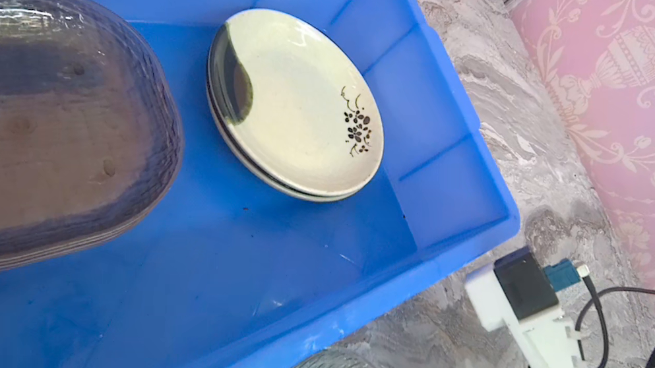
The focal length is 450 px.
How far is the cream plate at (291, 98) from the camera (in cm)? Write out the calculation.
Physical size ≈ 14.6 cm
Edges: (218, 32), (367, 181)
Size in the image = sqrt((367 - 218)^2 + (181 - 32)^2) = 211 px
Depth = focal length * physical size / size in the image = 450 * 14.6 / 211 = 31.1 cm
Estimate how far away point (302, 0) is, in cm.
37.1
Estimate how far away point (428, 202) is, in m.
0.37
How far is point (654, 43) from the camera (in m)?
0.64
